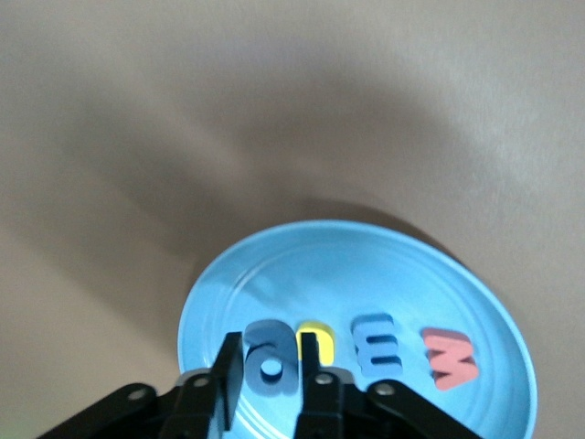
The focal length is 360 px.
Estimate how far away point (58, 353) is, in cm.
28.2
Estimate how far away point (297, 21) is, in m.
0.170
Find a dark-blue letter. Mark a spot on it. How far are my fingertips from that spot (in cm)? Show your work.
Where the fingertips would meet: at (271, 349), depth ≈ 16.4 cm
Dark-blue letter: at (271, 358), depth ≈ 14.5 cm
Ahead = object depth - fingertip depth = 14.5 - 16.4 = -1.9 cm
Right of the fingertips ≈ 0.1 cm
Down from the fingertips ≈ -0.3 cm
Total distance = sqrt(ahead^2 + right^2 + down^2) = sqrt((-1.9)^2 + 0.1^2 + (-0.3)^2) = 1.9 cm
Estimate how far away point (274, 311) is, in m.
0.210
